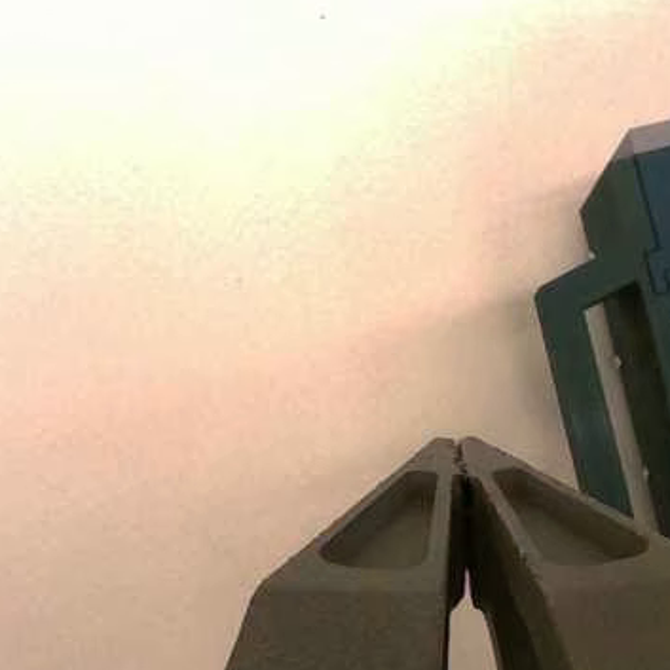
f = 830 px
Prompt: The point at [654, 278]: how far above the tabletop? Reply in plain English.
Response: It's 8.7 cm up.

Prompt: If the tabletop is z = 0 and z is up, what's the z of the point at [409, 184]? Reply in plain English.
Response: It's 0.0 cm up.

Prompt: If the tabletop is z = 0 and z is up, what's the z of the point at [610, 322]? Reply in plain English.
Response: It's 4.4 cm up.

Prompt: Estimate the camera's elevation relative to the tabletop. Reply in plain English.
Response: It's 38.7 cm up.

